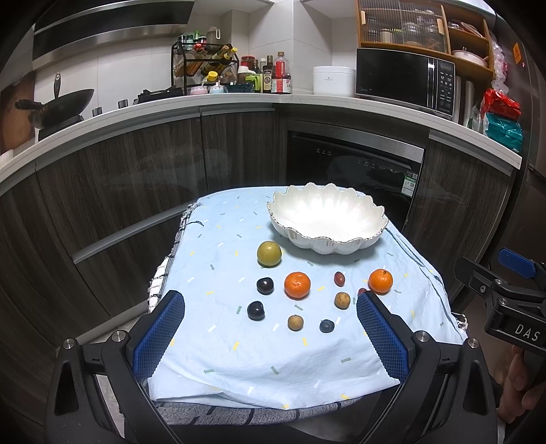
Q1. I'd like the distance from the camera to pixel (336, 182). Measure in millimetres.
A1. ~814 millimetres

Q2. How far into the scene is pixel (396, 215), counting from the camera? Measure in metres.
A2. ~0.668 metres

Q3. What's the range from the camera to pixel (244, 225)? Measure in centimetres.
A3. ~53.1 centimetres

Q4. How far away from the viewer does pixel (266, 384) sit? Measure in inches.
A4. ~8.8 inches

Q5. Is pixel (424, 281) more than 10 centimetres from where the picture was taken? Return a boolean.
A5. true

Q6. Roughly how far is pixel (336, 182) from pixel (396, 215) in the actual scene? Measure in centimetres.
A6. ~27.8 centimetres

